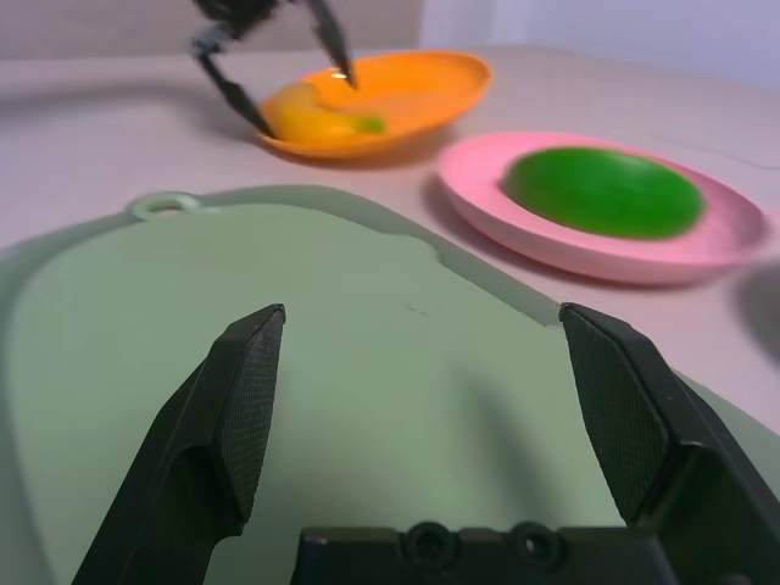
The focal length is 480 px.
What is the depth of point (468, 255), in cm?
25.6
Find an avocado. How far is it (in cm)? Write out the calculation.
Pixel: (602, 191)
Opposite edges: (505, 175), (703, 208)
Size in pixels = sqrt((703 - 505)^2 + (208 - 175)^2) = 201 px
True size ≈ 11.6 cm
Depth = focal length * true size / size in pixels = 480 * 11.6 / 201 = 27.7 cm
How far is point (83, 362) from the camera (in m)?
0.170
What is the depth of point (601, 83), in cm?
66.5
